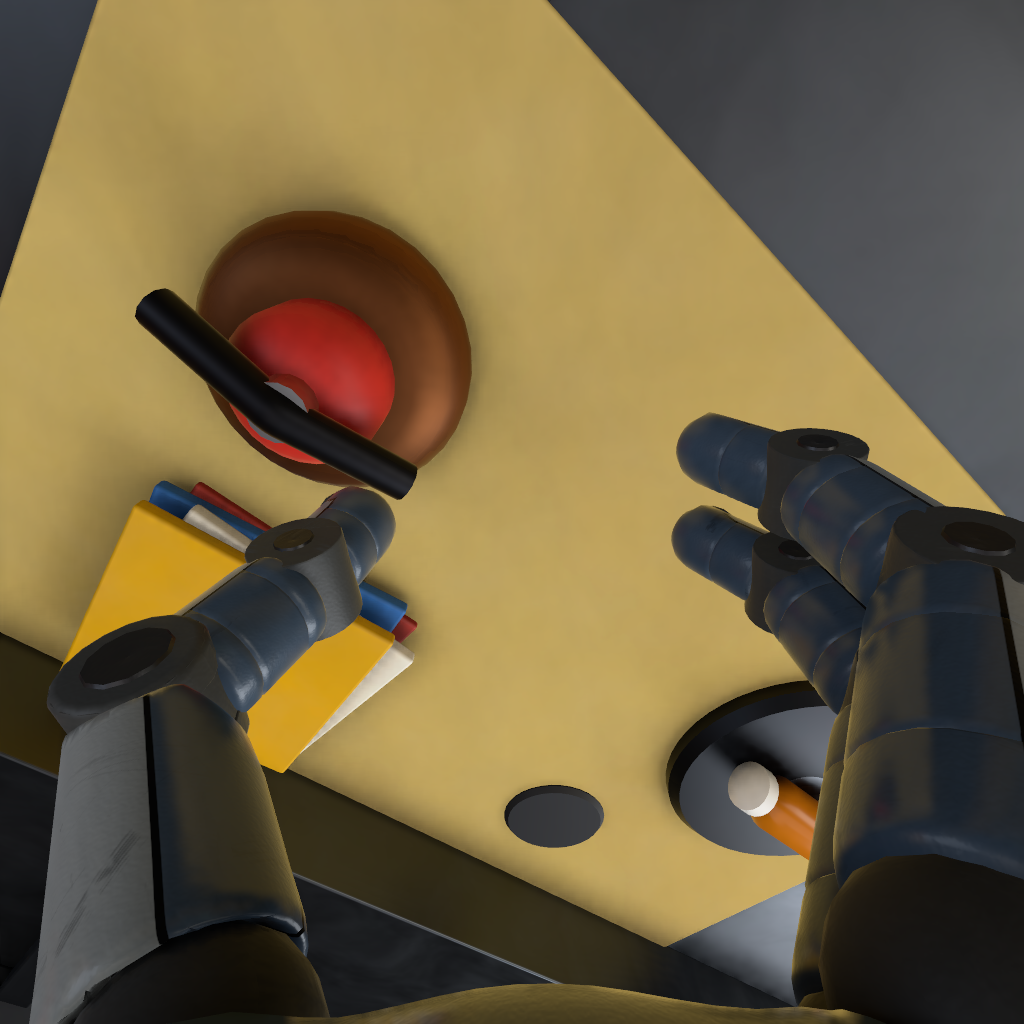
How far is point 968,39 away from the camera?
0.176m

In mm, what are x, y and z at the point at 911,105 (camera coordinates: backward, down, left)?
(-185, -138, -136)

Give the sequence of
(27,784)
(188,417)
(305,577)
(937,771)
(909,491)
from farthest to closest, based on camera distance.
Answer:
(27,784), (188,417), (305,577), (909,491), (937,771)

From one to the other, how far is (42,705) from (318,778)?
162mm

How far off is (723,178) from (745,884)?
0.476 m

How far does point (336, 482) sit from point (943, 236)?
25.6cm

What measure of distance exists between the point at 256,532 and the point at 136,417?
0.071m

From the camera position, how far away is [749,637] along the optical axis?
0.297 meters

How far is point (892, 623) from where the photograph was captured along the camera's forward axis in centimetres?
6.0

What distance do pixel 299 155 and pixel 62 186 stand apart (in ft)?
0.295

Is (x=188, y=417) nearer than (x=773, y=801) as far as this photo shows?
Yes

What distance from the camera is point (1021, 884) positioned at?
0.116 ft

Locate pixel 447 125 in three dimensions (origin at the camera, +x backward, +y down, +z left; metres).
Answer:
(-0.187, -0.133, 0.022)

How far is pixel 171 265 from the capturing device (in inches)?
8.32

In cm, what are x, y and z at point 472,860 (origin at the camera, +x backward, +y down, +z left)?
(-40.8, 26.2, 3.0)

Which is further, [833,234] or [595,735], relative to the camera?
[595,735]

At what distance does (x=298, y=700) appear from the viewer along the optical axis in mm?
289

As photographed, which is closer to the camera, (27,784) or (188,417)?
(188,417)

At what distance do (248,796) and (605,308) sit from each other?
0.663ft

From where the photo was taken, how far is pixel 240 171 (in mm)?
195

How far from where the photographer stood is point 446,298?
0.670ft

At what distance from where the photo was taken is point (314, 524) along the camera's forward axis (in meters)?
0.111

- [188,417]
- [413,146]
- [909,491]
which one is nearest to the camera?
[909,491]
